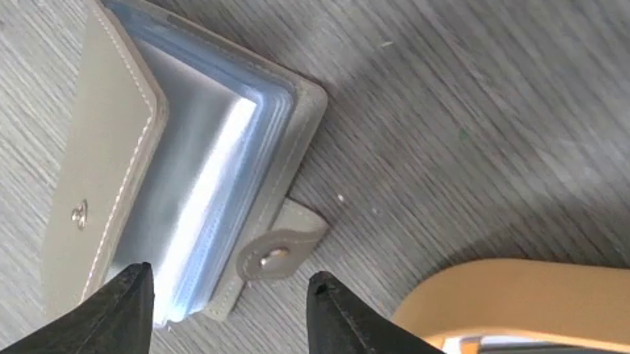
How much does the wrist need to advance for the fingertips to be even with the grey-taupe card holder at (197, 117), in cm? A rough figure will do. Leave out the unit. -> 4
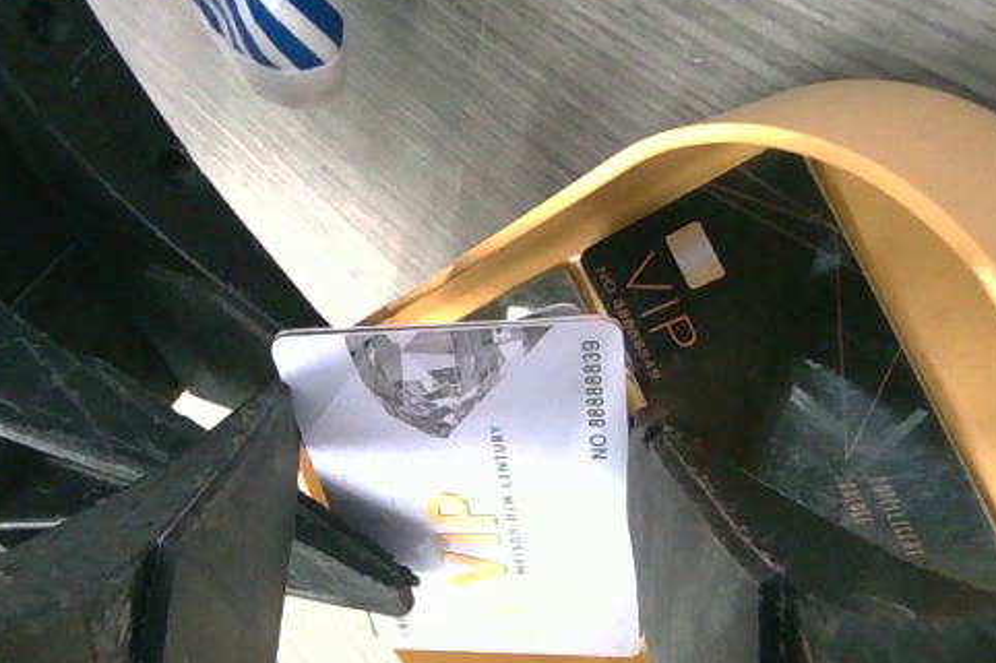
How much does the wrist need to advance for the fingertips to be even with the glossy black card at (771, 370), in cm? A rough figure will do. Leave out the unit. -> 1
